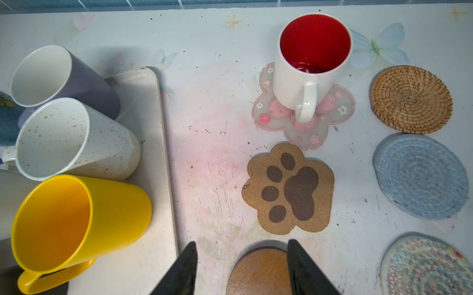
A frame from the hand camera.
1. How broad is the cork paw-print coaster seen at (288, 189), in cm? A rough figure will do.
Looks like 12 cm.
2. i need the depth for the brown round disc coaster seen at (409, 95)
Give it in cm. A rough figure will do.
That's 25 cm.
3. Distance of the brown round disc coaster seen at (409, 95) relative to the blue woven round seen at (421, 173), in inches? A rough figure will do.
That's roughly 4 in.
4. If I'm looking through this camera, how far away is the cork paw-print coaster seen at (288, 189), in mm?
Depth: 235 mm.
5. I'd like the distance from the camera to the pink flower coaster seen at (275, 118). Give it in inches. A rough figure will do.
The pink flower coaster seen at (275, 118) sits about 11 in away.
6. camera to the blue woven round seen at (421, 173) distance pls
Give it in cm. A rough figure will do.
The depth is 22 cm.
